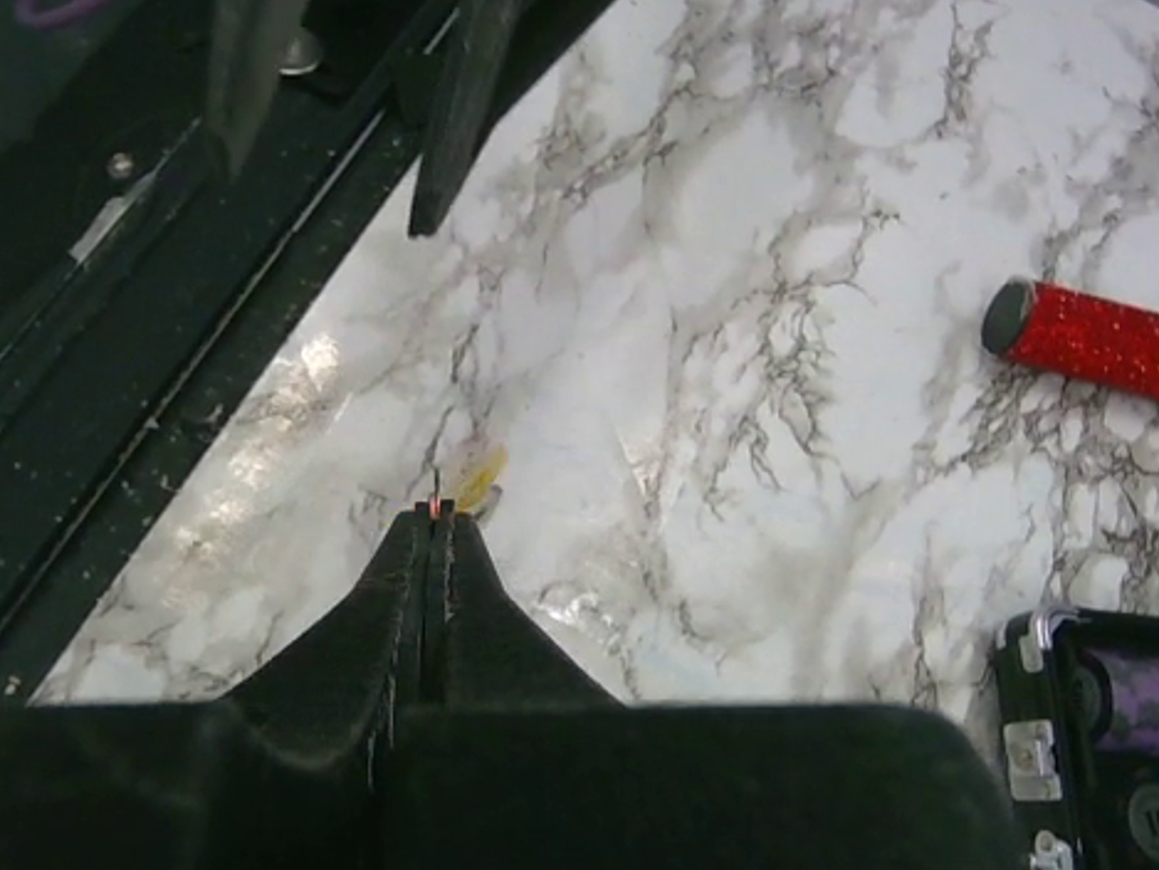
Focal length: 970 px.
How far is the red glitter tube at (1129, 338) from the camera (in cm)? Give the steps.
Physical span ≈ 3.6 cm
Edge pixels: (1117, 387), (1137, 311)
Apparent span = √((1137 − 1117)² + (387 − 311)²) = 79 px
Distance = focal length × physical span / apparent span = 970 × 3.6 / 79 = 44.2 cm
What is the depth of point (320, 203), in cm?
45.0
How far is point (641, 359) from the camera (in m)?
0.440
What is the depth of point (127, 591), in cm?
36.9
